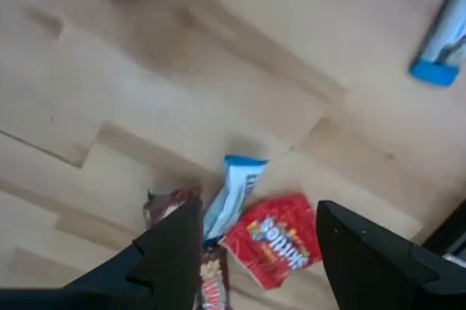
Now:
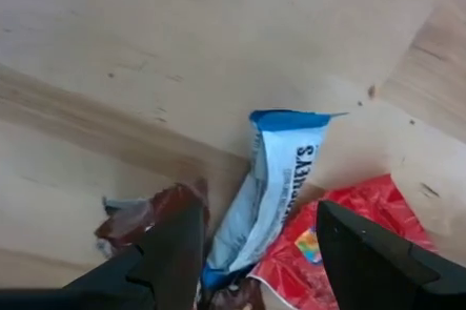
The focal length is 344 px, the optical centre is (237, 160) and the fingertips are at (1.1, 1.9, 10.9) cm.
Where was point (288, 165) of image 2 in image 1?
[241, 183]
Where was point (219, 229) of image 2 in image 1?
[206, 214]
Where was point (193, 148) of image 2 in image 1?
[196, 169]
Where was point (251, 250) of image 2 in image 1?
[220, 226]
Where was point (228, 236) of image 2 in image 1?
[209, 218]
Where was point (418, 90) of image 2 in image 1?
[319, 149]
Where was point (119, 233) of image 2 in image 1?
[154, 208]
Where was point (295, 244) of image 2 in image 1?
[247, 228]
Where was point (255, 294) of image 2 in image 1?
[222, 256]
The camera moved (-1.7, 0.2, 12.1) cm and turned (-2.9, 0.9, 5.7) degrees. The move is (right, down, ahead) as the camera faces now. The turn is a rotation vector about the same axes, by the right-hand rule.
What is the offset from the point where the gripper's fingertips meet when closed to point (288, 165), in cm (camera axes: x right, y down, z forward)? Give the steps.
Same point in image 1: (241, 183)
Lens distortion: small
With the camera's turn undone = (241, 183) rotated by (2.9, -0.9, -5.7) degrees = (237, 165)
Shift in x = 237 - 288 = -51 px
Pixels from centre = 237 - 237 = 0 px
Depth = (focal length * move right - pixels from centre * move ahead) / shift = (344 * (-1.7) - 0 * 12.1) / (-51) = (-584.8 - 0) / (-51) = -584.8 / (-51) = 11.5 cm
Right of the camera = (x - centre x) * depth / focal length = (288 - 237) * 11.5 / 344 = 1.7 cm
Down from the camera = (y - centre y) * depth / focal length = (165 - 160) * 11.5 / 344 = 0.2 cm
From the fingertips = (right, down, depth) - fingertips = (1.7, 0.2, 11.5) - (1.1, 1.9, 10.9) = (0.6, -1.7, 0.6) cm
If I closed now, would that point be between the fingertips? maybe
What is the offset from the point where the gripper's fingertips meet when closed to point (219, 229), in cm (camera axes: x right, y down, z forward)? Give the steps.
Same point in image 1: (206, 214)
Lens distortion: small
With the camera's turn undone = (206, 214) rotated by (2.9, -0.9, -5.7) degrees = (205, 199)
Shift in y = 199 - 229 = -30 px
Pixels from centre = 199 - 160 = 39 px
Depth = (focal length * move down - pixels from centre * move ahead) / shift = (344 * 0.2 - 39 * 12.1) / (-30) = (68.8 - 471.9) / (-30) = -403.1 / (-30) = 13.4 cm
Right of the camera = (x - centre x) * depth / focal length = (219 - 237) * 13.4 / 344 = -0.7 cm
Down from the camera = (y - centre y) * depth / focal length = (229 - 160) * 13.4 / 344 = 2.7 cm
From the fingertips = (right, down, depth) - fingertips = (-0.7, 2.7, 13.4) - (1.1, 1.9, 10.9) = (-1.8, 0.8, 2.5) cm
If I closed now, would that point be between the fingertips? no
